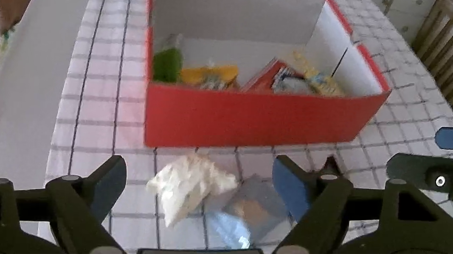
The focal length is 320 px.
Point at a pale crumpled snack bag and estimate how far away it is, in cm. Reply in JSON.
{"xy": [189, 186], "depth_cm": 28.8}
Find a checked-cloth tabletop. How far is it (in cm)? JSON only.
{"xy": [102, 74], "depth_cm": 42.5}
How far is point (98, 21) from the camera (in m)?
0.505
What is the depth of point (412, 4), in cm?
101.3
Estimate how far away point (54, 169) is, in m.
0.317
